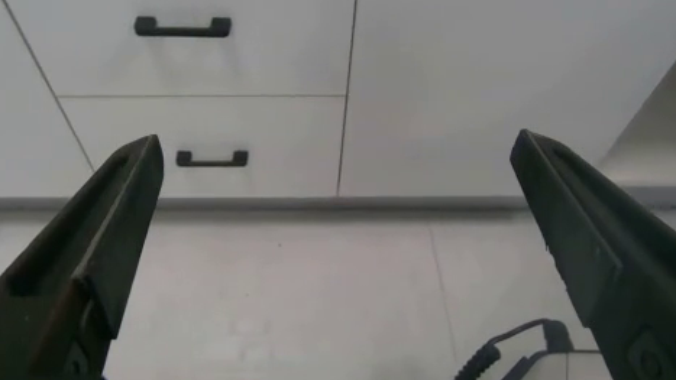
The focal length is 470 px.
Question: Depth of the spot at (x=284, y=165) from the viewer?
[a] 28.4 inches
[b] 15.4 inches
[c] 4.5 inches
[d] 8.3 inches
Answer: a

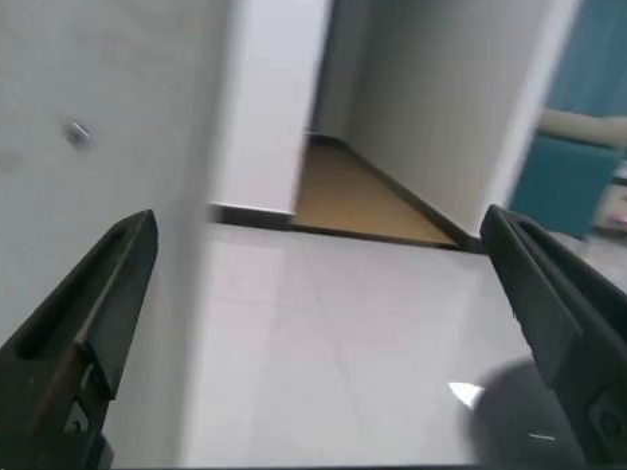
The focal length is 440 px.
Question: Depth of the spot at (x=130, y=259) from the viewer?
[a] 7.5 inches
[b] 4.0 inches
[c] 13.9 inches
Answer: b

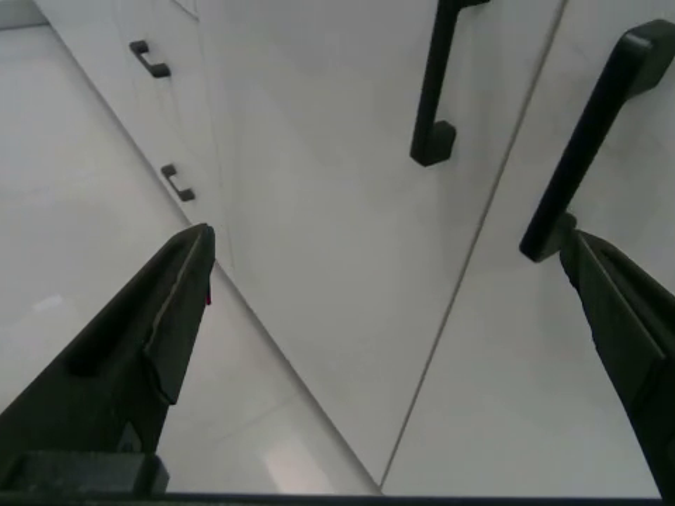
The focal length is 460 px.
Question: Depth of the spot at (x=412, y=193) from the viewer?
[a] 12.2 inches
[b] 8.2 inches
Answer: a

